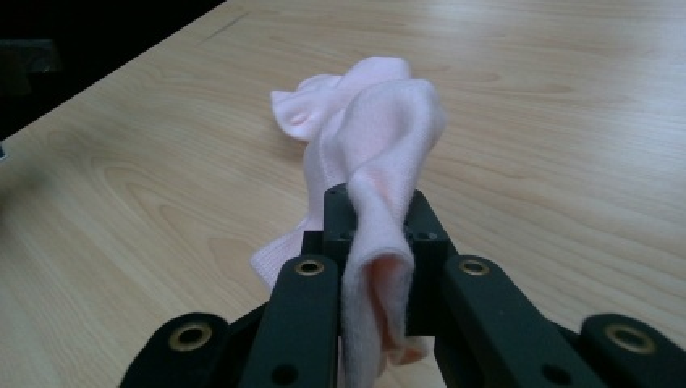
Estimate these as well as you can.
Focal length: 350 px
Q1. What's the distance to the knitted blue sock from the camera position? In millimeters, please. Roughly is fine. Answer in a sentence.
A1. I can't find the knitted blue sock in this picture.

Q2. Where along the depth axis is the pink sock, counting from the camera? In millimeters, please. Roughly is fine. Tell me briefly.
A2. About 114 millimetres from the camera.

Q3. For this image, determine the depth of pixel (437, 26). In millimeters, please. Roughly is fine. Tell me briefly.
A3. 344 millimetres or so.

